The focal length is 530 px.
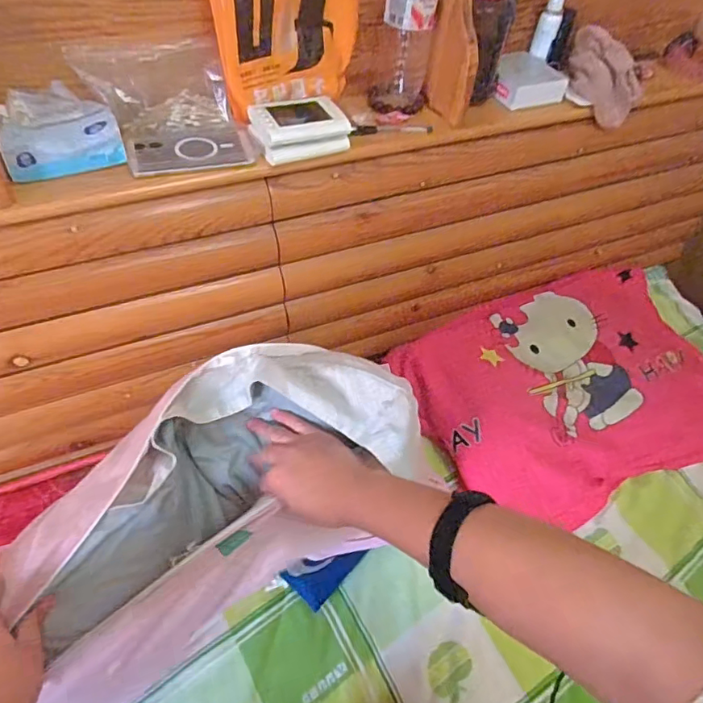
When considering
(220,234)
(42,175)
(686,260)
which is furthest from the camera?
(686,260)

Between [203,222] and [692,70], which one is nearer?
[203,222]

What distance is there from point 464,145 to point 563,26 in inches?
10.51

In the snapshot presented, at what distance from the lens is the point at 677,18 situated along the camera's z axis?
3.168 ft

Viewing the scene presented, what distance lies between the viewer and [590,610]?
0.310m

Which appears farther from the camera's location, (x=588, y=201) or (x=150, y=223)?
(x=588, y=201)

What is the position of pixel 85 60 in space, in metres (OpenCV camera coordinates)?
(-0.314, -0.341, 0.634)

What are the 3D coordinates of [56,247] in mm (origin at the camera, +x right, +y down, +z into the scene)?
(-361, -126, 646)

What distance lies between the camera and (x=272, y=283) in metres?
0.791

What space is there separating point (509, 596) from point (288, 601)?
475mm

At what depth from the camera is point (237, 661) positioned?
67.2cm

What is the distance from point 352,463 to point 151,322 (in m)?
0.402

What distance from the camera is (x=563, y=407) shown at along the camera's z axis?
895 mm

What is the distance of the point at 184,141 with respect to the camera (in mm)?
699

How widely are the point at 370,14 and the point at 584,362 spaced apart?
65.2 cm

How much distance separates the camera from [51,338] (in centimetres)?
69.6

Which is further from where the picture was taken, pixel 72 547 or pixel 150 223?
pixel 150 223

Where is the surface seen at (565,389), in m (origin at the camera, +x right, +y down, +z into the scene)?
(0.359, 0.066, 0.909)

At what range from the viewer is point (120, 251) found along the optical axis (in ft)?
2.231

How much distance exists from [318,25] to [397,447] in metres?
0.558

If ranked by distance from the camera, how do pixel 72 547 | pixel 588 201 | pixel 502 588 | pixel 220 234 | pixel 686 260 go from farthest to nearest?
pixel 686 260
pixel 588 201
pixel 220 234
pixel 72 547
pixel 502 588

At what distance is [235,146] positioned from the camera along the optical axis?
2.332 feet

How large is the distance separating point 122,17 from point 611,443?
3.084 feet
